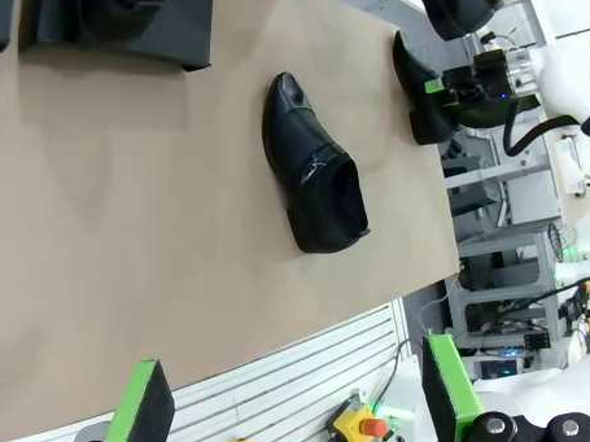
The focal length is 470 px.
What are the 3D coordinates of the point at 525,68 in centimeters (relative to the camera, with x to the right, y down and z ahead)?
(43.2, -28.7, 77.9)

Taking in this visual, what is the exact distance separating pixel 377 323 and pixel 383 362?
0.09 metres

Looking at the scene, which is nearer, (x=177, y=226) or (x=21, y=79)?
(x=21, y=79)

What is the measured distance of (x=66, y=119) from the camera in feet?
1.50

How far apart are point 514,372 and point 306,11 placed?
257.6 cm

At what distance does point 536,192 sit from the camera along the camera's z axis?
135.72 inches

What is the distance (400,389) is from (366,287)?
32.6cm

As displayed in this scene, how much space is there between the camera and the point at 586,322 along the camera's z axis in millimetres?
2457

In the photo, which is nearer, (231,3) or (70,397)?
(70,397)

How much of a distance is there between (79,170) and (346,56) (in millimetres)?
575

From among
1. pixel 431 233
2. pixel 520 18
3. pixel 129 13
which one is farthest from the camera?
pixel 520 18

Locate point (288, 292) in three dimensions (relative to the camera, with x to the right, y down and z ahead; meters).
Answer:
(-0.009, 0.099, 0.650)

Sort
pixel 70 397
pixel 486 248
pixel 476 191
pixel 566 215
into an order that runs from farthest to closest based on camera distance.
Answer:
pixel 476 191 > pixel 486 248 > pixel 566 215 > pixel 70 397

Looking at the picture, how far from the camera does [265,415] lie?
75.4 cm

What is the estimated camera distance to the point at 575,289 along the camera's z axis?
7.942ft

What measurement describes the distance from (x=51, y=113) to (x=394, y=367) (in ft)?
2.88

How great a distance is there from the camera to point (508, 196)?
360.7cm

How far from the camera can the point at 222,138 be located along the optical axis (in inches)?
24.01

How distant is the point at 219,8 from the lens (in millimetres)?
640

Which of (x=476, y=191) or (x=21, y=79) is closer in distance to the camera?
(x=21, y=79)

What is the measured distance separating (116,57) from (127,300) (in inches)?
11.08

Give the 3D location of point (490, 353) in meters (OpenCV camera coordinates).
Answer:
(1.221, 0.820, 2.688)

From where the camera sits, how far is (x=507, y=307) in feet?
8.66
